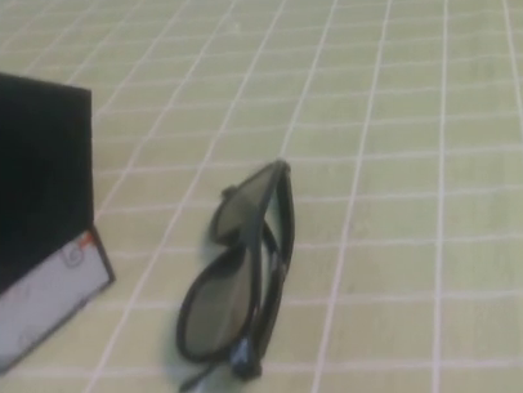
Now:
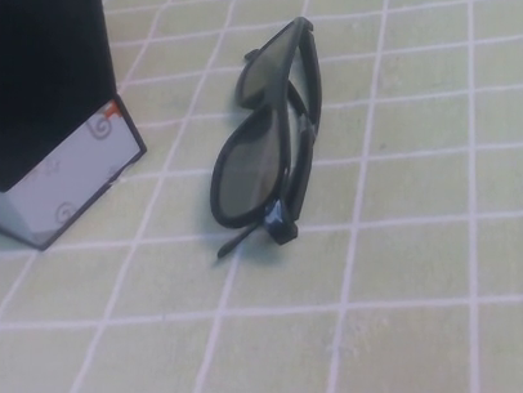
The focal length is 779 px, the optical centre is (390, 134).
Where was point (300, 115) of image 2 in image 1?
[272, 253]
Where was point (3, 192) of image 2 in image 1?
out of view
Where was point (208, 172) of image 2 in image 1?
[175, 305]
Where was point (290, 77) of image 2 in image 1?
[266, 217]
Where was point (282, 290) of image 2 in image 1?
out of view
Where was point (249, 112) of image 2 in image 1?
[222, 248]
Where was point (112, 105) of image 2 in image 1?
[87, 234]
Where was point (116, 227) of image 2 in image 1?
[77, 358]
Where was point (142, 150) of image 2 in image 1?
[111, 279]
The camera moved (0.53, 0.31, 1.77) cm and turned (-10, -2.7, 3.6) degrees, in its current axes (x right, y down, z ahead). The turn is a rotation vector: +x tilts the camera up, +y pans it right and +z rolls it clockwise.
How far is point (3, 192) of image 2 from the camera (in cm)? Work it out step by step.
In image 1: out of view, so can't triangulate
Depth by eye ~ 33.7 cm
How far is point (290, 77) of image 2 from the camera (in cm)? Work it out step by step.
In image 1: (266, 217)
Lens distortion: small
Corrected for the turn = (266, 217) rotated by (10, 2.7, -3.6) degrees = (305, 87)
Shift in x = 305 - 290 = 15 px
Pixels from centre = 305 - 390 = -85 px
Depth = (focal length * move right - pixels from centre * move ahead) / shift = (779 * 0.53 - (-85) * 1.77) / 15 = (412.87 - (-150.45)) / 15 = 563.32 / 15 = 37.6 cm
